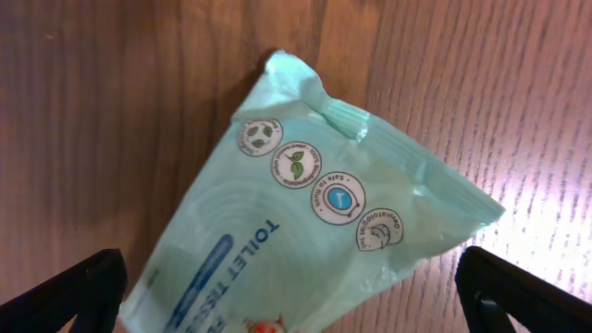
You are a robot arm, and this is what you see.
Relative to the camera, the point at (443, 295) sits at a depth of 12.0 cm.
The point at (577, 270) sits 11.3 cm from the camera.
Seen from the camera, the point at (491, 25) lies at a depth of 10.1 cm.
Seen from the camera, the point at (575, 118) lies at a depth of 10.4 cm.
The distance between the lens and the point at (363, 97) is 10.9 cm.
